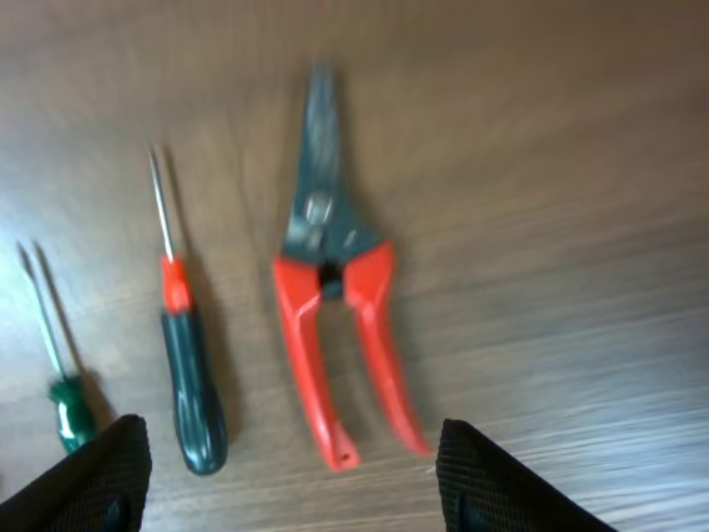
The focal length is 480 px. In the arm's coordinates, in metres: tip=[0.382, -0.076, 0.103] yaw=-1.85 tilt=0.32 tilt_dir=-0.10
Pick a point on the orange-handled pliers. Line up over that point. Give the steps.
Orange-handled pliers: pixel (334, 260)
Where the gripper would land: (309, 316)
Offset right in the picture ≈ 0.010 m
Offset up in the picture ≈ 0.024 m
Picture right, in the arm's axes = (cos(yaw), sin(yaw)) = (cos(-1.85), sin(-1.85)) = (-0.276, -0.961)
Picture up, in the arm's axes = (-sin(yaw), cos(yaw)) = (0.961, -0.276)
Move = offset right × picture right + offset up × picture up = 0.010 × (-0.276, -0.961) + 0.024 × (0.961, -0.276) = (0.020, -0.016) m
Goal = tip + move = (0.382, -0.076) + (0.020, -0.016) = (0.402, -0.092) m
Length of the move = √(0.020² + (-0.016)²) = 0.026 m
Lined up already (within 0.02 m)? 0.026 ≥ 0.02, so no
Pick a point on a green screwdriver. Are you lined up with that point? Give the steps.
Green screwdriver: pixel (65, 392)
Where the gripper would land: (309, 316)
Offset right in the picture ≈ -0.113 m
Offset up in the picture ≈ -0.039 m
Picture right, in the arm's axes = (cos(yaw), sin(yaw)) = (cos(-1.85), sin(-1.85)) = (-0.276, -0.961)
Picture up, in the arm's axes = (-sin(yaw), cos(yaw)) = (0.961, -0.276)
Move = offset right × picture right + offset up × picture up = -0.113 × (-0.276, -0.961) + (-0.039) × (0.961, -0.276) = (-0.006, 0.119) m
Goal = tip + move = (0.382, -0.076) + (-0.006, 0.119) = (0.376, 0.043) m
Length of the move = √((-0.006)² + 0.119²) = 0.119 m
Lined up (within 0.02 m)? 0.119 ≥ 0.02, so no
